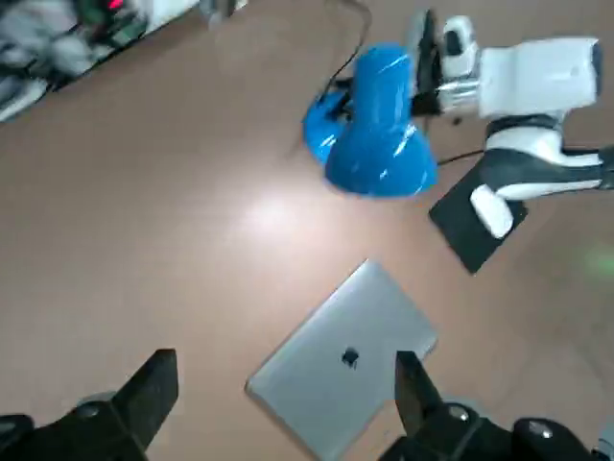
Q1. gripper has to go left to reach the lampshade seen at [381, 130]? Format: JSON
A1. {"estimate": false}

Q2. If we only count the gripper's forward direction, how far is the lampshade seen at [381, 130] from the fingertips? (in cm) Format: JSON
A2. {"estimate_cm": 20.8}

